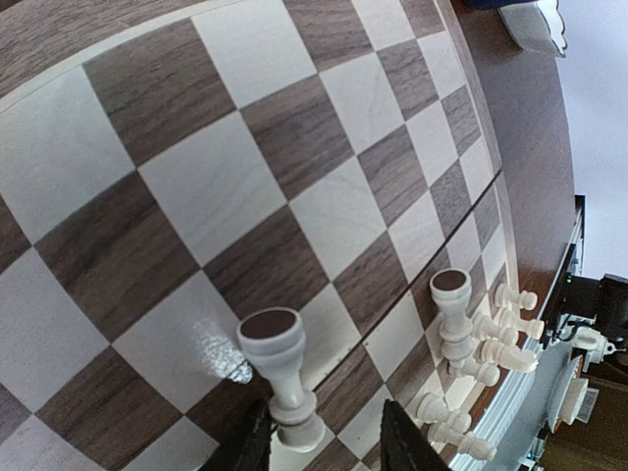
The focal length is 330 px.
Input: Looking at this photo, what's the depth of the spot at column 406, row 215, in mm? Use a full sentence.
Output: The image puts the spot at column 406, row 215 at a depth of 125 millimeters.
Input: Tell me: the spot at column 249, row 313 or the spot at column 465, row 335, which is nearer the camera? Use a full sentence.
Output: The spot at column 249, row 313 and the spot at column 465, row 335 differ in depth, and the closer of them is the spot at column 249, row 313.
Input: Is the spot at column 587, row 390 more than 1100 millimeters from where the picture was taken?
Output: Nope.
Input: Find the depth of the spot at column 133, row 267. Give it in mm. Use a full sentence.
Output: The camera sees the spot at column 133, row 267 at a depth of 69 millimeters.
Input: Could you figure out which of the spot at column 310, row 11 and the spot at column 322, row 401 is farther away? Use a full sentence.
Output: For the spot at column 310, row 11 versus the spot at column 322, row 401, the deeper object is the spot at column 322, row 401.
Input: What's the distance between the spot at column 133, row 267 and the spot at column 322, row 401, in mm? Use a full sentence.
Output: The 3D distance between the spot at column 133, row 267 and the spot at column 322, row 401 comes to 79 millimeters.
